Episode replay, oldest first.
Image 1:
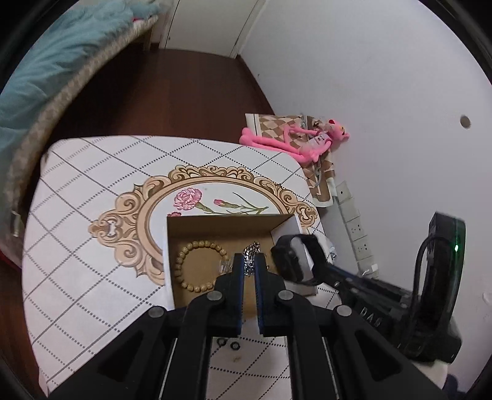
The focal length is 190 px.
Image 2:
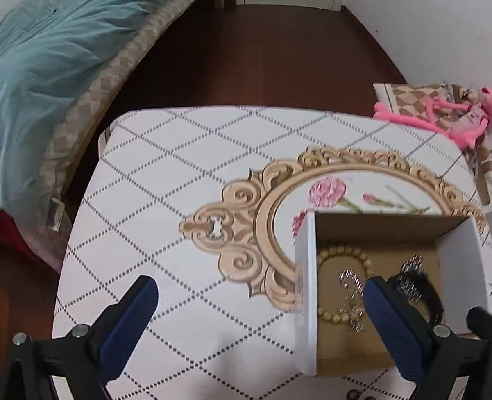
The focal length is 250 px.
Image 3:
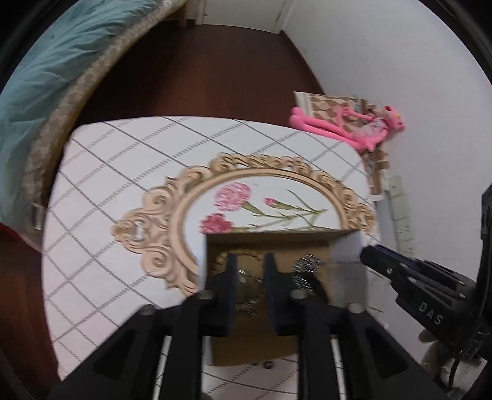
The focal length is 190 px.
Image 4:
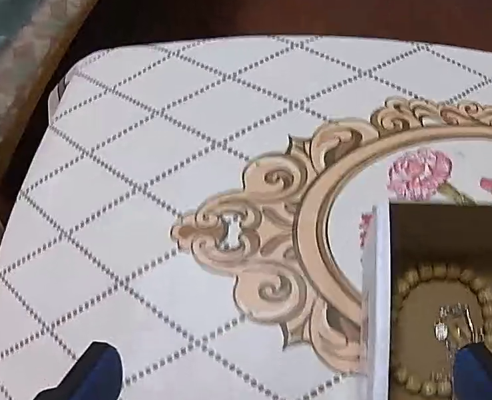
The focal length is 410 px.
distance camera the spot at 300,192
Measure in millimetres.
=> Looks like 263 mm.
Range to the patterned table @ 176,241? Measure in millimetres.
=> Somewhere near 259 mm.
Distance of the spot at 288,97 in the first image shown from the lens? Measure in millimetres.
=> Its depth is about 1081 mm.
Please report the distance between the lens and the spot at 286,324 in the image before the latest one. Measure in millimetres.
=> I'd estimate 67 mm.
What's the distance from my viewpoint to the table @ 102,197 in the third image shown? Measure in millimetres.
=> About 205 mm from the camera.
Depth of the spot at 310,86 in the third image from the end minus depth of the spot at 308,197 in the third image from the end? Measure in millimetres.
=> The gap is 818 mm.
